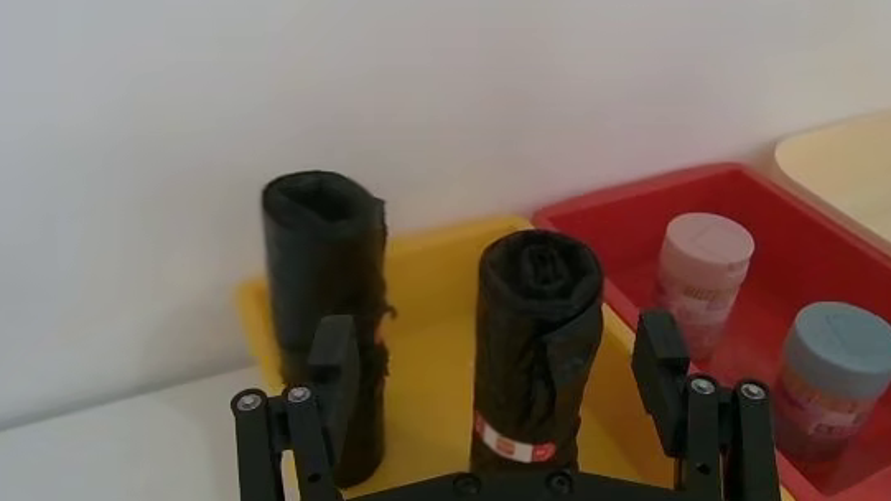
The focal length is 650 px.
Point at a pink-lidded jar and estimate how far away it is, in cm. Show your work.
Pixel: (707, 251)
Edge pixels: (659, 271), (734, 296)
Apparent size = √((734 - 659)² + (296 - 271)²) = 79 px
True size ≈ 4.5 cm
Distance from the camera = focal length × true size / apparent size = 650 × 4.5 / 79 = 37.0 cm
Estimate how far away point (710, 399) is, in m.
0.147
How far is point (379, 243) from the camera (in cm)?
25.5
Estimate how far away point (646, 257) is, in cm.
47.9
